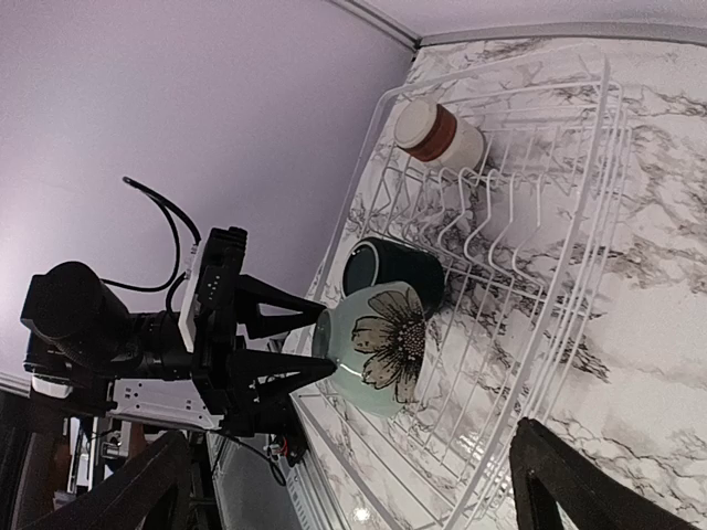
> To open up space between the gripper and the pale green bowl at (371, 336), which way should the gripper move sideways?
left
> Seen in the photo, is the rack at (519, 226) positioned left or right of the pale green bowl at (371, 336)?
right
> in the photo, does the rack at (519, 226) have to go down or up to get to the pale green bowl at (371, 336)?
down
